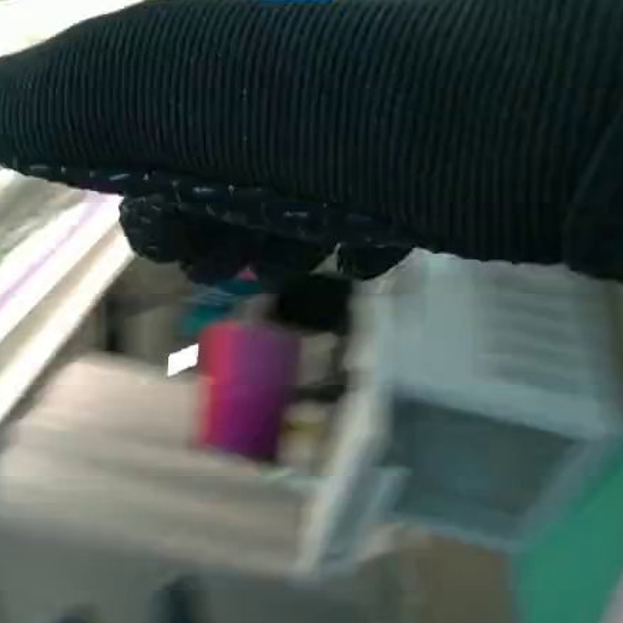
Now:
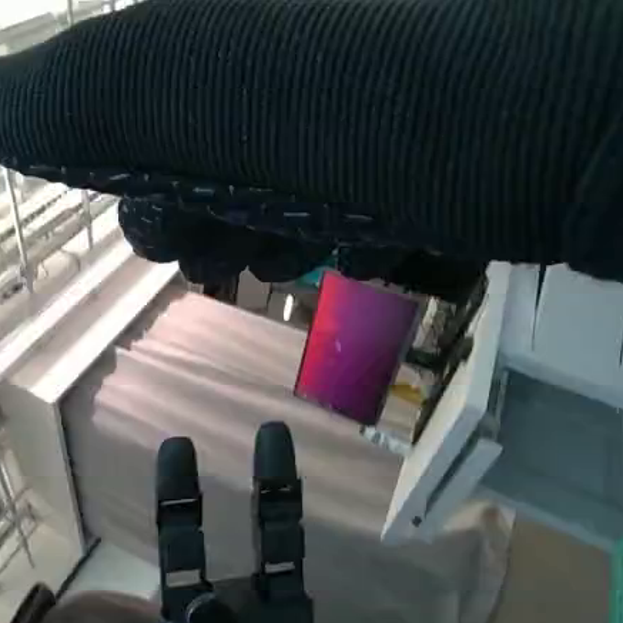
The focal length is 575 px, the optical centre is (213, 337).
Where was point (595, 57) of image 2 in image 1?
on the gripper
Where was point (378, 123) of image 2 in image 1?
on the gripper
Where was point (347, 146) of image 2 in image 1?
on the gripper
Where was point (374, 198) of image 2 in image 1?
on the gripper
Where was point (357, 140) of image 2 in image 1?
on the gripper
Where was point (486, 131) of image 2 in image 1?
on the gripper
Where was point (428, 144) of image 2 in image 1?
on the gripper
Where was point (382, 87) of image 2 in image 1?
on the gripper
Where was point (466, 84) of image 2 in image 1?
on the gripper
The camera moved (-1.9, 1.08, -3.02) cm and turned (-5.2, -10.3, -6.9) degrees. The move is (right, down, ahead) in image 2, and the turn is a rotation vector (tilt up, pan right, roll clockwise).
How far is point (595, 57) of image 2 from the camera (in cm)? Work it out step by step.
Same point in image 1: it moves with the camera, so can't triangulate
Depth ≈ 5.2 cm
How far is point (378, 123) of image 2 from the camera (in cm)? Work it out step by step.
Same point in image 1: it moves with the camera, so can't triangulate
Depth ≈ 6.2 cm
